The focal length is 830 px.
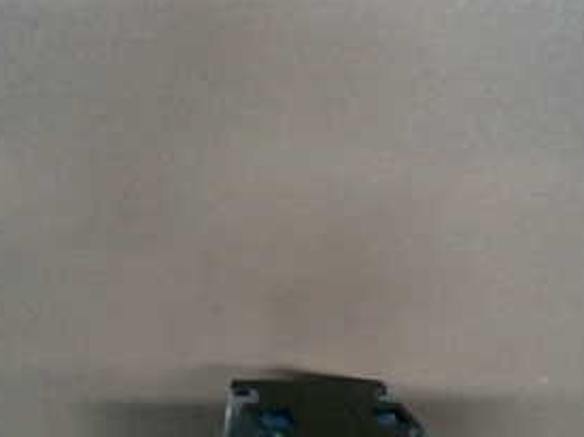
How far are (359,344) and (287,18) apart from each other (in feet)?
0.217

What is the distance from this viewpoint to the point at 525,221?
0.158 meters

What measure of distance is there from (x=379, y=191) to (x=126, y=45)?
5.5 centimetres

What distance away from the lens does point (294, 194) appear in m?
0.158

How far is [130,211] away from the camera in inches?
6.33

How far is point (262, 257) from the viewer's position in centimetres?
16.3

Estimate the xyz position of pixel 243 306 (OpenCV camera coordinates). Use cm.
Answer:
(-1.0, 1.8, 16.6)

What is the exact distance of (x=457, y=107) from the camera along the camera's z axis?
152 mm

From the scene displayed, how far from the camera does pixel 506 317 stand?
0.539ft

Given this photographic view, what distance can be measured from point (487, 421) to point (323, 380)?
34 mm

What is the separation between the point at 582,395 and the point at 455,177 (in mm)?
52

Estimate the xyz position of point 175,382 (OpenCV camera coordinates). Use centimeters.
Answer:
(-2.4, 3.4, 17.2)

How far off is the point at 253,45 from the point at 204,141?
0.020m

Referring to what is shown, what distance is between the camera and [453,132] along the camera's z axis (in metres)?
0.154

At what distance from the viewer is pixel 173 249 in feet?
0.535

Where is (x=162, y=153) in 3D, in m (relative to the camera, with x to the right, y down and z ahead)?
(-0.025, -0.013, 0.157)

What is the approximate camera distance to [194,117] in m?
0.155
